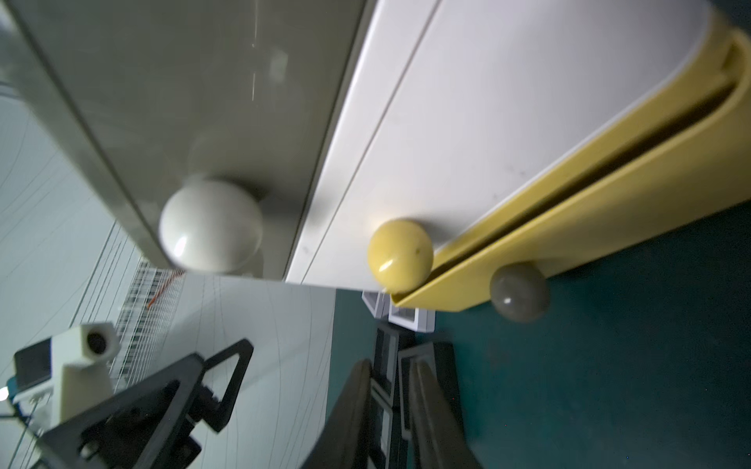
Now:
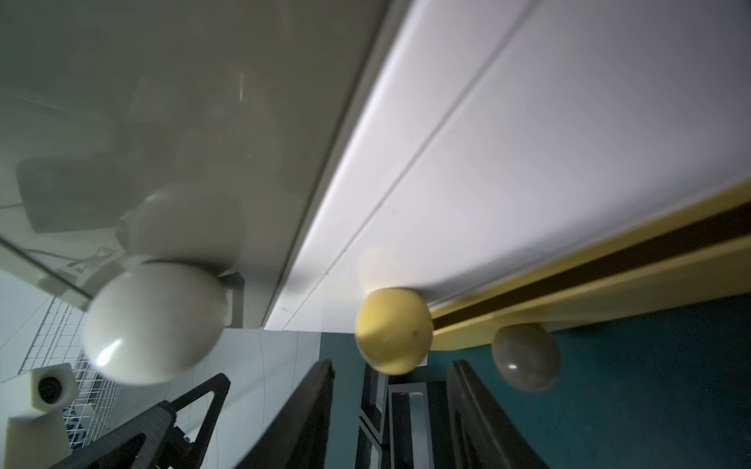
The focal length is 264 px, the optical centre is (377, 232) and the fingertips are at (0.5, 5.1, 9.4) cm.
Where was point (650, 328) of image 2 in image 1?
[633, 263]
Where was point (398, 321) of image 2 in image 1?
[403, 242]
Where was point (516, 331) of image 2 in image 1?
[511, 269]
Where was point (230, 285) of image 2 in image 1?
[263, 212]
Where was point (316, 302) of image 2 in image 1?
[333, 242]
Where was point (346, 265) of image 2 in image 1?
[359, 190]
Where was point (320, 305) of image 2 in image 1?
[336, 246]
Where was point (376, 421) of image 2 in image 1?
[387, 387]
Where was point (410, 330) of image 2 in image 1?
[414, 248]
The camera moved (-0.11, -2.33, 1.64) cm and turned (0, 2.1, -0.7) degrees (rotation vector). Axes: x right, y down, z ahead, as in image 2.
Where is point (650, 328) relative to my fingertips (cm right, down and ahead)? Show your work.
Same point in image 1: (633, 263)
Lens distortion: small
Without the rotation = (633, 263) rotated by (0, -2.1, 0.7) degrees = (614, 265)
Shift in y = 265 − 328 = -63 px
Pixels from centre = 265 − 232 = 33 px
Depth = (focal length × move down − pixels from centre × move ahead) / shift = (264 × (-2.33) − 33 × 1.64) / (-63) = (-615.12 − 54.12) / (-63) = -669.24 / (-63) = 10.6 cm
Right of the camera ≈ 11.0 cm
Down from the camera ≈ 3.6 cm
From the fingertips = (right, down, depth) − fingertips = (11.0, 3.6, 10.6) − (0.5, 5.1, 9.4) = (10.5, -1.5, 1.2) cm
Between the fingers? no
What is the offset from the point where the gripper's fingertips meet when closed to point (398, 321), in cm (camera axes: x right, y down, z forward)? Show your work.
Same point in image 1: (403, 242)
Lens distortion: small
Without the rotation = (403, 242) rotated by (0, -2.1, 0.7) degrees = (393, 242)
Shift in y = 242 − 321 = -79 px
Pixels from centre = 242 − 232 = 10 px
Depth = (focal length × move down − pixels from centre × move ahead) / shift = (264 × (-2.33) − 10 × 1.64) / (-79) = (-615.12 − 16.4) / (-79) = -631.52 / (-79) = 8.0 cm
Right of the camera ≈ 0.6 cm
Down from the camera ≈ 2.5 cm
From the fingertips = (right, down, depth) − fingertips = (0.6, 2.5, 8.0) − (0.5, 5.1, 9.4) = (0.1, -2.6, -1.4) cm
Between the fingers? no
